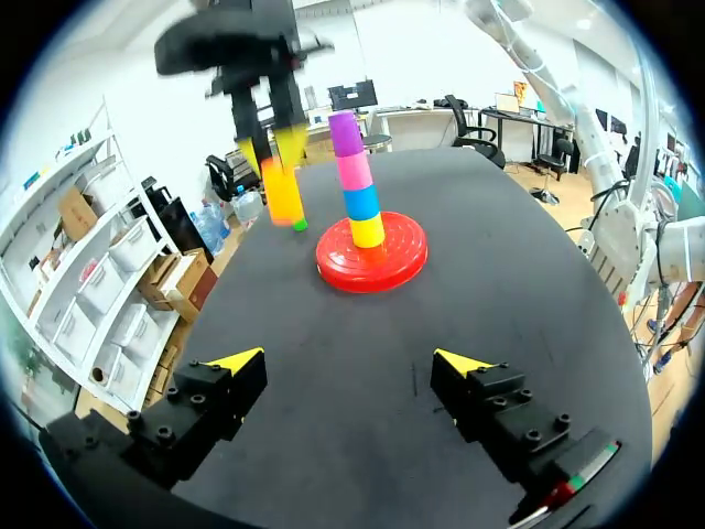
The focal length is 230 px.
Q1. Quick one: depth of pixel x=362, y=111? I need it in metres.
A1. around 2.265 metres

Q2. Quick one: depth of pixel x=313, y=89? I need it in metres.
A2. around 2.414 metres

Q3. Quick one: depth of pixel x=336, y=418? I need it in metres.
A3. around 0.190 metres

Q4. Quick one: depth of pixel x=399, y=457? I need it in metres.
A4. around 0.150 metres

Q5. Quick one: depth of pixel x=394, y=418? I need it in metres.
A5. around 0.181 metres

